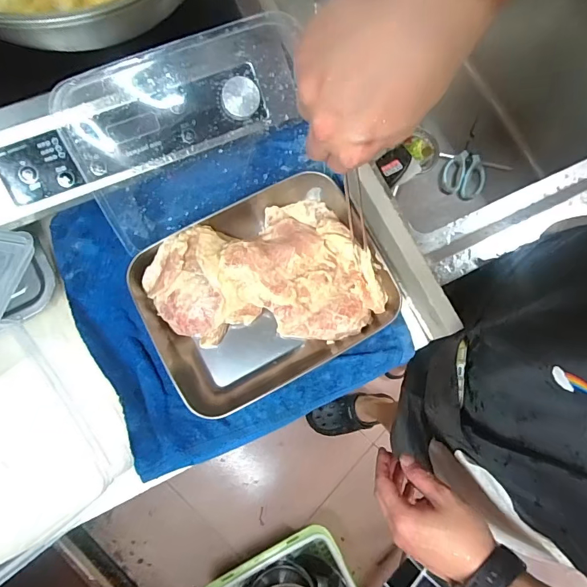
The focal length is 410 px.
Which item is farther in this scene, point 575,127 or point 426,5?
point 575,127

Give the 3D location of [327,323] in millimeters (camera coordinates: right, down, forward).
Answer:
(37, 33, 445)

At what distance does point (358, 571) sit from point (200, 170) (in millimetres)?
1180

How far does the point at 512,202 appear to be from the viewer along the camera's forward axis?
557 millimetres

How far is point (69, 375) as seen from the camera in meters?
0.45

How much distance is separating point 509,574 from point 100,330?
46.1 centimetres

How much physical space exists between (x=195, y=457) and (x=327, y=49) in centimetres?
39.8

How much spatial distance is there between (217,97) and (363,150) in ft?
0.77

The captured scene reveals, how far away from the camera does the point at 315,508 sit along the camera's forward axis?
1.21 metres

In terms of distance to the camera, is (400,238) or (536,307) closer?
(536,307)

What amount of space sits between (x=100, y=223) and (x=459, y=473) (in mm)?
521

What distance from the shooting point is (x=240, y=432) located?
443 mm

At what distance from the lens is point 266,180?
46.7 centimetres

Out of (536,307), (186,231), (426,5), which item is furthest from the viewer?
(186,231)

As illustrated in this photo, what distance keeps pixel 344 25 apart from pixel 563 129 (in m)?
0.87

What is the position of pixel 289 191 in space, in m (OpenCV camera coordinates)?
(-0.004, -0.123, 0.489)

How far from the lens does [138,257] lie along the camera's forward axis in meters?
0.44

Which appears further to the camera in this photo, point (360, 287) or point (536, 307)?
point (360, 287)

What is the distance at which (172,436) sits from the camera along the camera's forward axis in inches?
17.24

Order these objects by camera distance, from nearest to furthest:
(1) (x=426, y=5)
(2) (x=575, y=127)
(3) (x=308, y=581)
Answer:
1. (1) (x=426, y=5)
2. (2) (x=575, y=127)
3. (3) (x=308, y=581)

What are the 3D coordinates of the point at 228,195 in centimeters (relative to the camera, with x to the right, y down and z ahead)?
(-7.4, -11.1, 46.2)

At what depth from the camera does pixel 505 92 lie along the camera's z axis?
855mm

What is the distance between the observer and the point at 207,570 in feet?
3.80
